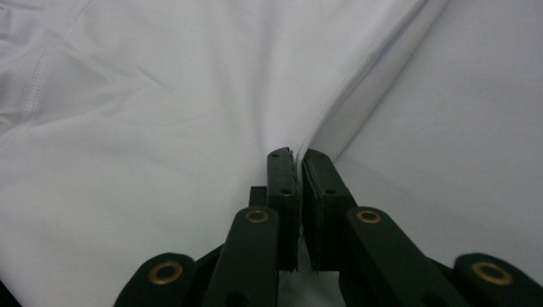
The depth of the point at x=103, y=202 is 12.2 cm.
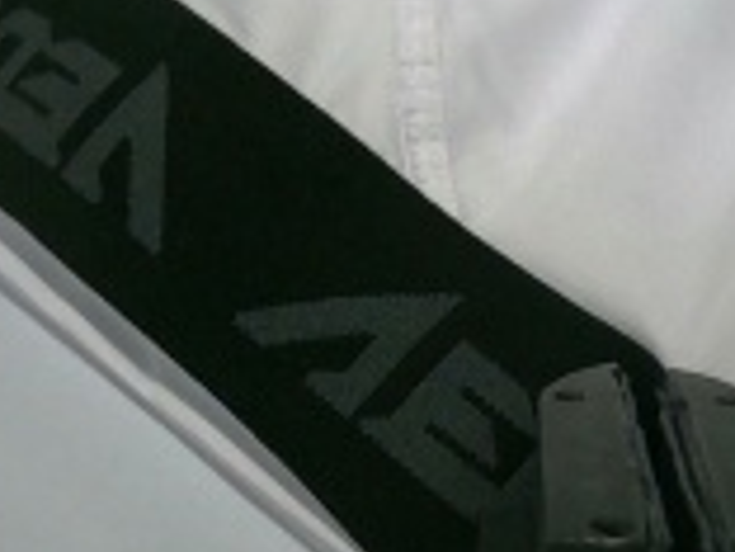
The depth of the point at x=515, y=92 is 15.3 cm.
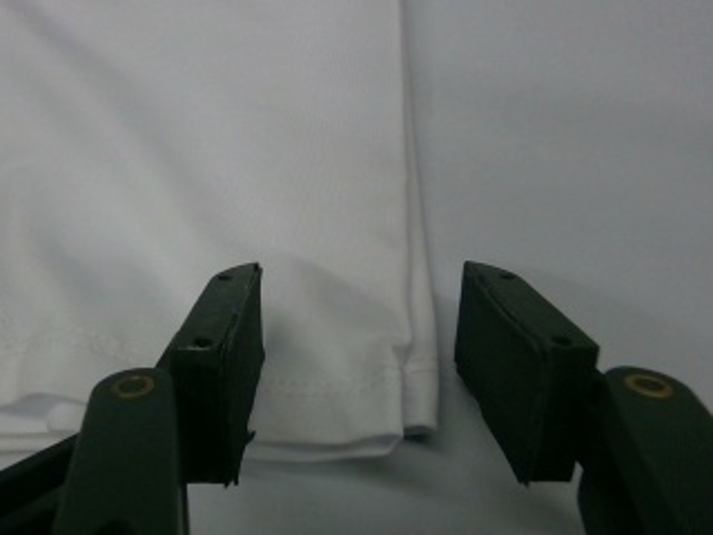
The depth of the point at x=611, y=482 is 6.4 cm.
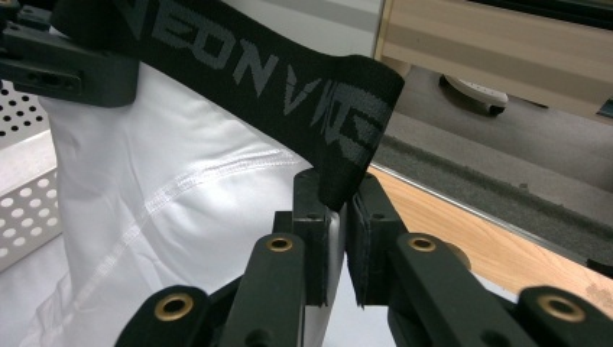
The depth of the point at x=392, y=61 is 152.4 cm.
